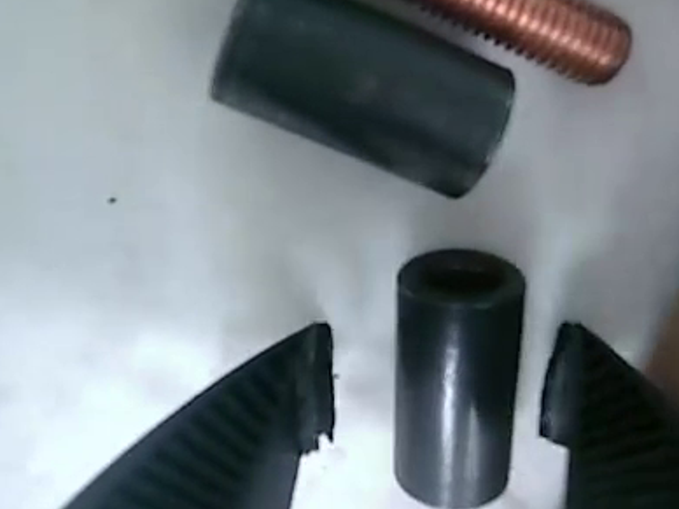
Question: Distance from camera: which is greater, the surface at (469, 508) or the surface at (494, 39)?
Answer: The surface at (469, 508).

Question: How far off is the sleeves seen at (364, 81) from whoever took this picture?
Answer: 11.3cm.

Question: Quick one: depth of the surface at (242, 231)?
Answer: 13.8cm.

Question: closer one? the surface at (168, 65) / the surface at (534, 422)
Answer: The surface at (168, 65).

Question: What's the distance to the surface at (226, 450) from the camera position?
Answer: 10.3cm.

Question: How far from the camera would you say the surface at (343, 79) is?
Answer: 11.3cm.

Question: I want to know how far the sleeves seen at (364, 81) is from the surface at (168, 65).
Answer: 3.4cm.

